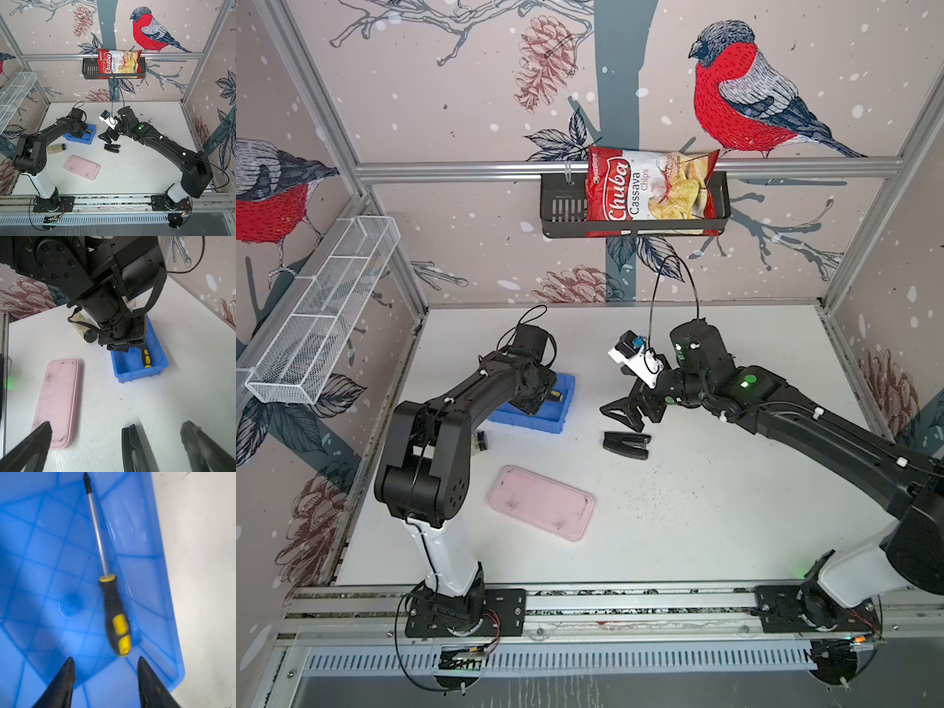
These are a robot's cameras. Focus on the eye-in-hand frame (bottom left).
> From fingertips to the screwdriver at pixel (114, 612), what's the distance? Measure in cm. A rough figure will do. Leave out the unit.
4
